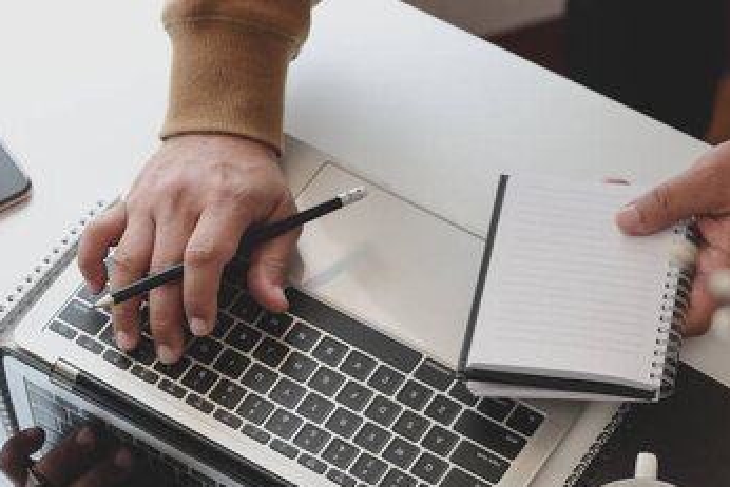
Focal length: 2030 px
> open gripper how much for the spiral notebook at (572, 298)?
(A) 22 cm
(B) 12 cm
B
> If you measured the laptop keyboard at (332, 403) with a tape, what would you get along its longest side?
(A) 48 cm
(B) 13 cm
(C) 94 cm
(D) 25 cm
D
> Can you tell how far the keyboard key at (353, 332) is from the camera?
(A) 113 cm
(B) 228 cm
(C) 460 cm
A
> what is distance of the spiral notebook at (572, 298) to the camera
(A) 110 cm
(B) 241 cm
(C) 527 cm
A
